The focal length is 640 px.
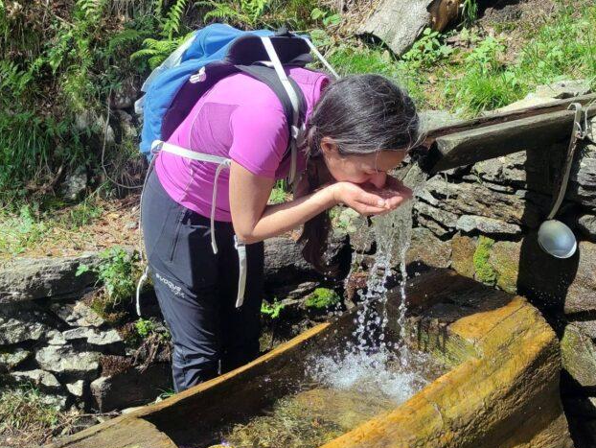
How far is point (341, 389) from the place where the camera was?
2871mm

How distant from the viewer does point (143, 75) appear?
184 inches

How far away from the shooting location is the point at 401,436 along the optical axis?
7.02ft

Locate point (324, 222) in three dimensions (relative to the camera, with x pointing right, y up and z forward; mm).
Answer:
(113, 8, 2736)

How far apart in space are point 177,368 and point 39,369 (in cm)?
130

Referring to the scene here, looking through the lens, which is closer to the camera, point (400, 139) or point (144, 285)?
point (400, 139)

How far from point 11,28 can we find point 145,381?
9.45 feet

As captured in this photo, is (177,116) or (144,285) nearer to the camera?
(177,116)

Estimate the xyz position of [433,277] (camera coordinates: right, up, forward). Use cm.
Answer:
(65, -26, 307)

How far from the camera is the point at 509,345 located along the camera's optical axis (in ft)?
8.38

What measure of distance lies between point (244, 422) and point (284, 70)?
143cm

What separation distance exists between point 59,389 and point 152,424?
66.7 inches

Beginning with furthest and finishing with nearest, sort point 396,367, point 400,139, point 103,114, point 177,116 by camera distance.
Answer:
point 103,114
point 396,367
point 177,116
point 400,139

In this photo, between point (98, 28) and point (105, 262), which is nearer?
point (105, 262)

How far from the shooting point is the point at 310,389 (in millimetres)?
2825

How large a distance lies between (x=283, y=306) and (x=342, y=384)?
41.2 inches

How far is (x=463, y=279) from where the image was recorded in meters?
3.07

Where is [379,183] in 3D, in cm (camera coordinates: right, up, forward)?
(28, 14, 221)

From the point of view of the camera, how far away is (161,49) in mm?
4323

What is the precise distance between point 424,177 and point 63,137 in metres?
2.71

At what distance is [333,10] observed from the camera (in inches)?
191

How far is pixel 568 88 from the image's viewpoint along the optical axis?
10.8 feet

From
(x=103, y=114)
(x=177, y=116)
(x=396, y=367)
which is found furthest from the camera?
(x=103, y=114)
